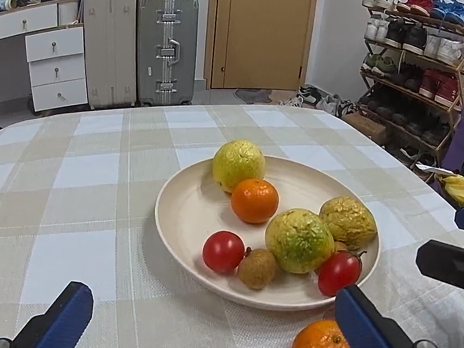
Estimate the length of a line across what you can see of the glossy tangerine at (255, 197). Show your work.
Real size ≈ 4.4 cm
Opposite edges: (247, 223), (261, 180)
Size in the image = √((261 - 247)² + (223 - 180)²) = 45 px
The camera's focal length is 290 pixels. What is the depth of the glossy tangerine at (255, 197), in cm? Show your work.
Depth = focal length × real size / size in the image = 290 × 4.4 / 45 = 28.4 cm
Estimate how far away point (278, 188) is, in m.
0.34
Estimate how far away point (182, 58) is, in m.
1.69
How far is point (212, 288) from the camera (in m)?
0.20
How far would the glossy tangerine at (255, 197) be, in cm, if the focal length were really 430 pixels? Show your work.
Depth = focal length × real size / size in the image = 430 × 4.4 / 45 = 42.0 cm
